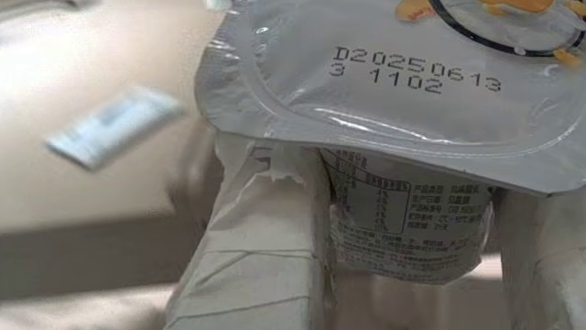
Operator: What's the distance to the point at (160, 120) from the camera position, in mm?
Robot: 648mm
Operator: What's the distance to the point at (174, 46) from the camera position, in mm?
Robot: 815mm
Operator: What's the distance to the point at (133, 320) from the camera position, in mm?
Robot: 838mm
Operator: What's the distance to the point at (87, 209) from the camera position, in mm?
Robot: 556mm
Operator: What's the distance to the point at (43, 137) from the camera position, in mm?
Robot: 686mm
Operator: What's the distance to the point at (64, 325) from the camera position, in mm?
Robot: 890mm
